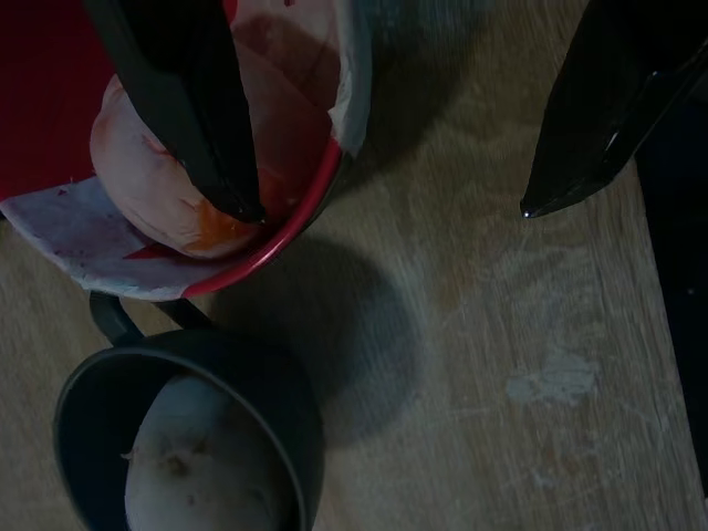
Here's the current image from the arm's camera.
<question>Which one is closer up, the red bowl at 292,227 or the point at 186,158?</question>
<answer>The point at 186,158, by the look of it.</answer>
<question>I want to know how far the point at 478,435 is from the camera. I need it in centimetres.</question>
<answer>About 20.2 cm.</answer>
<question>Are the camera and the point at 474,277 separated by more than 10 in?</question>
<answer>No</answer>
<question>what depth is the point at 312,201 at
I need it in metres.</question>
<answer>About 0.117 m.</answer>
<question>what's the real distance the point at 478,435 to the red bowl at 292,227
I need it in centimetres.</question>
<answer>About 14.1 cm.</answer>
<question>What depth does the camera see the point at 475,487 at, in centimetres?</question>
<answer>It's roughly 20.8 cm from the lens.</answer>
